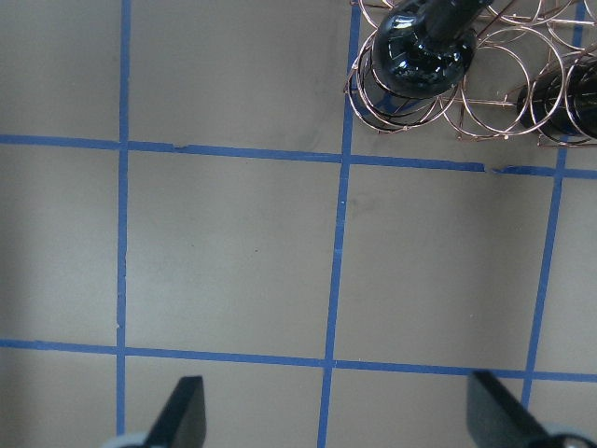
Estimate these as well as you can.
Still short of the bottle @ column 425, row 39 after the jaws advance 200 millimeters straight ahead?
no
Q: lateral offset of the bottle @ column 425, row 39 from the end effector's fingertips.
Close to 68 millimeters to the right.
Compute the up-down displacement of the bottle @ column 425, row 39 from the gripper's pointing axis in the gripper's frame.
Should be 165 millimeters up.
